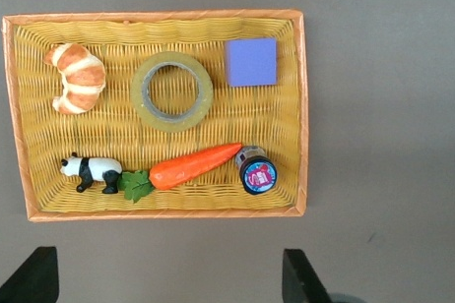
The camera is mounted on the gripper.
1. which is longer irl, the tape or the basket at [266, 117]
basket
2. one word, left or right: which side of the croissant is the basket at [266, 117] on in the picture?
right
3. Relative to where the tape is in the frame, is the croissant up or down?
up
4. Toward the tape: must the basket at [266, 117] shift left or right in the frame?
left
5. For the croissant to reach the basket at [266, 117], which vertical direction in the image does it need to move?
down
